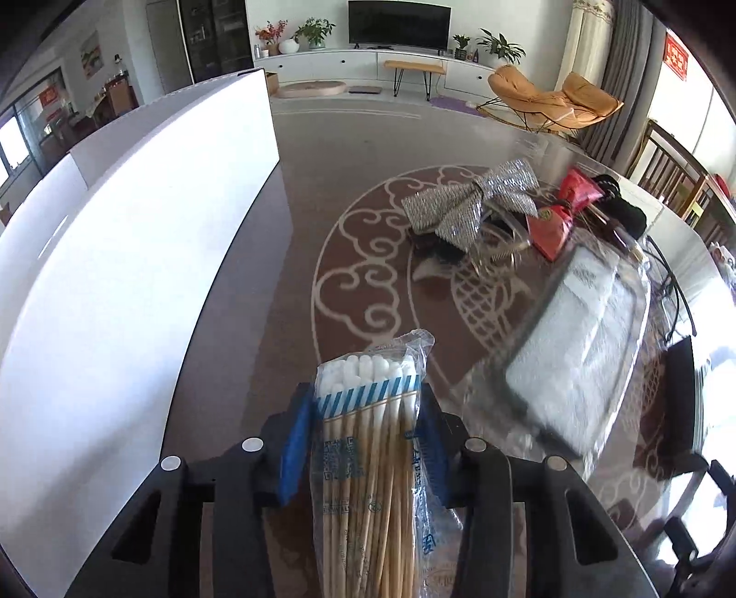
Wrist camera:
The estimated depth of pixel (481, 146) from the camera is 27.6 centimetres.
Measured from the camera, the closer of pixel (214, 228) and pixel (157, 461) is pixel (157, 461).
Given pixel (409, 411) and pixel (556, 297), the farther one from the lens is pixel (556, 297).
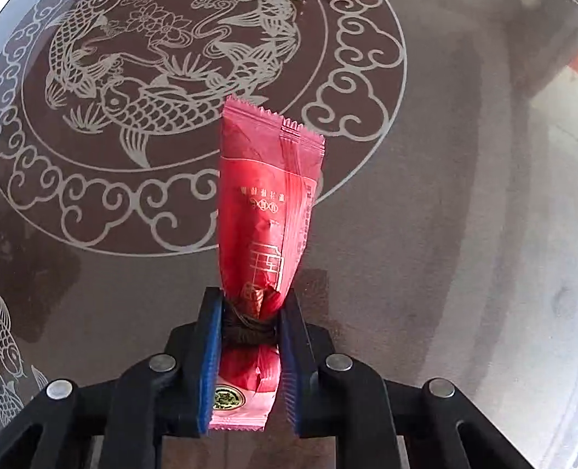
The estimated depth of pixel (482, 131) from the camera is 19.2 centimetres.
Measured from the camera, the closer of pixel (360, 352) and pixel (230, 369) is pixel (230, 369).
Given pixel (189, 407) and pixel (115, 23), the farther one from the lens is pixel (115, 23).
